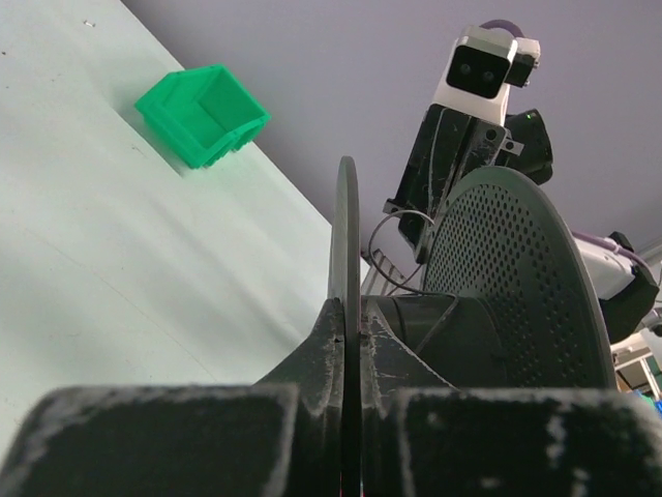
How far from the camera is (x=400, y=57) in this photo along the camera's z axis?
2.482 feet

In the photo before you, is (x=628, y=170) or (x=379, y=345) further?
(x=628, y=170)

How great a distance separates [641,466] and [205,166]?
0.71 m

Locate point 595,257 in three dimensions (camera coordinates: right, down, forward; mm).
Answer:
(293, 10, 472)

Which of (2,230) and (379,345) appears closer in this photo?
(379,345)

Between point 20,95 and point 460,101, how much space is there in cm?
50.9

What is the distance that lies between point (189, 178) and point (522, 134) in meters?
0.47

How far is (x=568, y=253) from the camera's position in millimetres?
135

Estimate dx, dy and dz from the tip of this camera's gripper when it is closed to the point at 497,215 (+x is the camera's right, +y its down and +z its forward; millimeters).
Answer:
(61, -33, 31)

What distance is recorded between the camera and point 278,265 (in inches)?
27.18

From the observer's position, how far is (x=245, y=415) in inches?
1.31

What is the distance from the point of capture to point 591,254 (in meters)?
0.47

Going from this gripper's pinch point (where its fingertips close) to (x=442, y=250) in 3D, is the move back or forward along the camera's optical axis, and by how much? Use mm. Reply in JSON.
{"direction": "forward", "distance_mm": 90}

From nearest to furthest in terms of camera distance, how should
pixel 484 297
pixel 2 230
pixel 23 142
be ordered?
pixel 484 297, pixel 2 230, pixel 23 142

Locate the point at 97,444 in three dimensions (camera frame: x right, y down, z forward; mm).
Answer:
(-17, 14, 32)

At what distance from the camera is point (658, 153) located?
2.301 ft

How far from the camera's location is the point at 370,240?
0.83 metres

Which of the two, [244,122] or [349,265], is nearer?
[349,265]

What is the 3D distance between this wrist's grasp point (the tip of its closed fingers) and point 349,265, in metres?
0.03

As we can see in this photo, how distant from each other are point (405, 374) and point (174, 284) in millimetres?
500

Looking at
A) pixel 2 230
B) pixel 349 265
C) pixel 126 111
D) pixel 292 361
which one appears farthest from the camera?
pixel 126 111

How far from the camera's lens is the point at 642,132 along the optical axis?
0.69 metres

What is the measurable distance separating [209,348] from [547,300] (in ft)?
1.47

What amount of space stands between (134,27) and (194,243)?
44.0 cm

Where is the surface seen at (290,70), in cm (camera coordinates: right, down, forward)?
(-7.4, -32.6, 82.1)

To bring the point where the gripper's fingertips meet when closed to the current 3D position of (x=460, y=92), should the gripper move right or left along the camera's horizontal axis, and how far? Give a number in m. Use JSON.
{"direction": "right", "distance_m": 0.093}

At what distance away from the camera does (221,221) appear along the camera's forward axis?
65.8 cm
